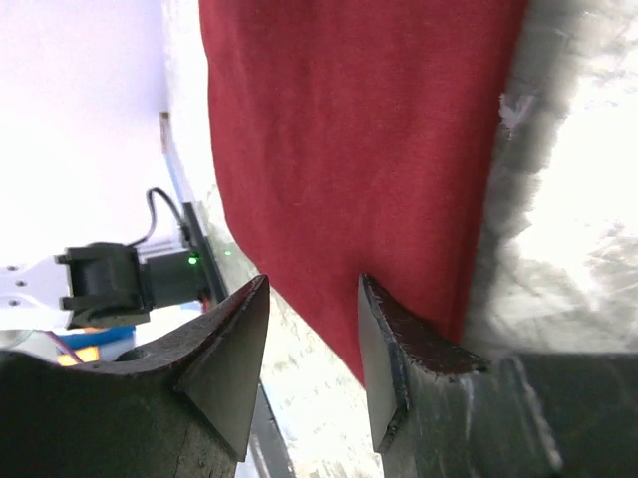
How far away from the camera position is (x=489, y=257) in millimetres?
100

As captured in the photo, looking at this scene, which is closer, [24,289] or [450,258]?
[450,258]

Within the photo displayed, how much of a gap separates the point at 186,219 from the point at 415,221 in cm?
45.4

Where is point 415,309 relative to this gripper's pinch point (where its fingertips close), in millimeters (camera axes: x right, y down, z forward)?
(33, 4, -28)

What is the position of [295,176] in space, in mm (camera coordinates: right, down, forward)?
(-15, -28, 182)

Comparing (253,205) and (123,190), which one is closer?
(253,205)

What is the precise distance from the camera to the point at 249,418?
0.12 metres

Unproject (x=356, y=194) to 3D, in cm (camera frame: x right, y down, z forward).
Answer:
(1.1, -1.5, 14.3)

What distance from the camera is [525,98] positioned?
83 millimetres

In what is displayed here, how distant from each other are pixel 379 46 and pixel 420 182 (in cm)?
4.3

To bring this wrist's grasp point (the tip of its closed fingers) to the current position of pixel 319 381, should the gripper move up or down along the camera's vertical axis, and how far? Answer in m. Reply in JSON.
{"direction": "down", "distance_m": 0.063}

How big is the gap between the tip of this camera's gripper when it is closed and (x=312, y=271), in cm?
3.6

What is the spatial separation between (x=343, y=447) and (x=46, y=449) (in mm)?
195

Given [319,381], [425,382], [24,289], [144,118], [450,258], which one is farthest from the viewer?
[144,118]

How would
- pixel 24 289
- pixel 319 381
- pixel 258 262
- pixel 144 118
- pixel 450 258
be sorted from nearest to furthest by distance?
pixel 450 258, pixel 319 381, pixel 258 262, pixel 24 289, pixel 144 118

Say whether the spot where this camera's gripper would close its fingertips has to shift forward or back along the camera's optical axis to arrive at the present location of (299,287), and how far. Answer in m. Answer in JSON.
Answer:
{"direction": "forward", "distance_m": 0.053}

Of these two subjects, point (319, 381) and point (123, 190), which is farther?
point (123, 190)

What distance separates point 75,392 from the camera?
4.2cm

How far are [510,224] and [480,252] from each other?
13 mm

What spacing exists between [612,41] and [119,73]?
2.027 ft

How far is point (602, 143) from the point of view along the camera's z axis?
7.2 centimetres

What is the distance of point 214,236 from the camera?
422mm

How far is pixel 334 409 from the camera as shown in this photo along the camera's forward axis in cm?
20.8

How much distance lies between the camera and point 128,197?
2.294 feet

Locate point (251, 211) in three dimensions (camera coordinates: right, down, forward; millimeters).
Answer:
(-47, -16, 244)

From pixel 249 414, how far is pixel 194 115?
35.5 cm

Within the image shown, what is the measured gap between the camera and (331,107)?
146 mm
